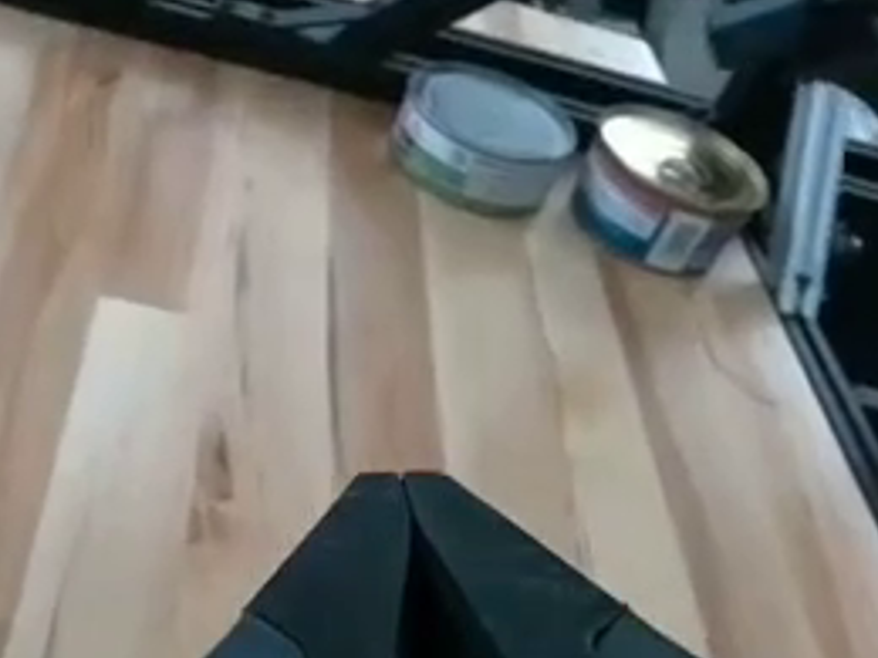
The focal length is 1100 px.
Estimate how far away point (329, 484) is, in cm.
36.7
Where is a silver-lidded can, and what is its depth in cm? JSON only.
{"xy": [666, 197], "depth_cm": 50.3}
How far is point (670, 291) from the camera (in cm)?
51.4
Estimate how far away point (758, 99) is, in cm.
57.1
